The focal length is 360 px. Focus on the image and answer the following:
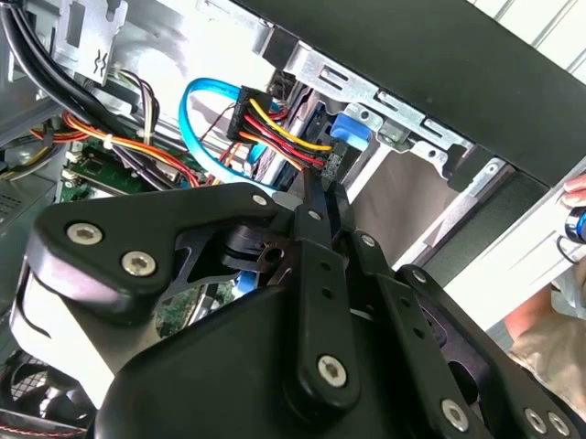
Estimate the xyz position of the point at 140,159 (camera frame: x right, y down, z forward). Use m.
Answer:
(-0.107, -0.041, 0.254)

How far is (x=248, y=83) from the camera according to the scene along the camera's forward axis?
0.297m

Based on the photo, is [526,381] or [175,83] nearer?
[526,381]

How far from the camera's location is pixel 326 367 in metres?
0.065

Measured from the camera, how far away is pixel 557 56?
28.7 cm

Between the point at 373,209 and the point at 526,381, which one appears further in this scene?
the point at 373,209

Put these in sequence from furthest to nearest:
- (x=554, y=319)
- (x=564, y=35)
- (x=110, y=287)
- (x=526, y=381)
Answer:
(x=554, y=319) > (x=564, y=35) > (x=526, y=381) > (x=110, y=287)

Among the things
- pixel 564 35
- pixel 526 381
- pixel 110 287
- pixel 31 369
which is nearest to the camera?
pixel 110 287

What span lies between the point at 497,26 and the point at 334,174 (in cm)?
7.8

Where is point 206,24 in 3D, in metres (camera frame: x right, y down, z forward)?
(-0.030, -0.067, 0.125)

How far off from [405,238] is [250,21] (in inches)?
6.26

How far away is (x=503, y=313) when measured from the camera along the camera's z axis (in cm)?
44.3

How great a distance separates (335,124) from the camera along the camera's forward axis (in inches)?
6.05

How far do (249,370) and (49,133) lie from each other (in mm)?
280

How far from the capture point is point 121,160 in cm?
31.6

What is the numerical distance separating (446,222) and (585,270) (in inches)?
19.83

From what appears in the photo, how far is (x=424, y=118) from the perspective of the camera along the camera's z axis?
5.56 inches

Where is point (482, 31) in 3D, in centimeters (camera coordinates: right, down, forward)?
(6.3, -6.2, 11.9)

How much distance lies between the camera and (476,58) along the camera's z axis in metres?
0.124

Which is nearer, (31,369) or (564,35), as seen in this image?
(564,35)

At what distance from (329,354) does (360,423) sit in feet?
0.044

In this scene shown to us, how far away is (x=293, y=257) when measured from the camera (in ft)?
0.319
